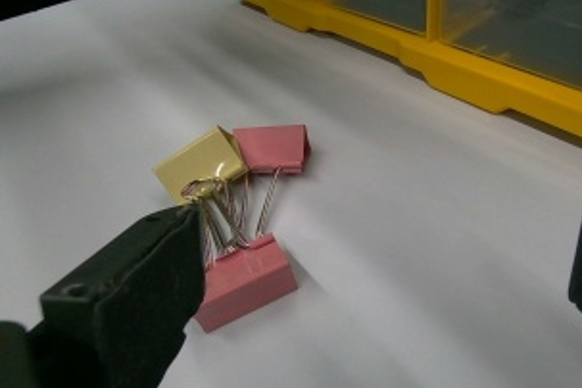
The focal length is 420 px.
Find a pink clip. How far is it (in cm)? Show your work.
Pixel: (273, 146)
Endpoints: (241, 148), (310, 148)
Size in pixels = 310 − 241 = 69 px
Actual size ≈ 3.7 cm
Distance = focal length × actual size / size in pixels = 420 × 3.7 / 69 = 22.5 cm
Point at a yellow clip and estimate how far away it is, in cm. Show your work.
Pixel: (208, 160)
Endpoints: (164, 183), (236, 147)
Size in pixels = √((236 − 164)² + (183 − 147)²) = 80 px
Actual size ≈ 4.2 cm
Distance = focal length × actual size / size in pixels = 420 × 4.2 / 80 = 22.1 cm
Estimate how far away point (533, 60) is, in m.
0.23
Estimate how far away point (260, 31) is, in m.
0.37
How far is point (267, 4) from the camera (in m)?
0.38
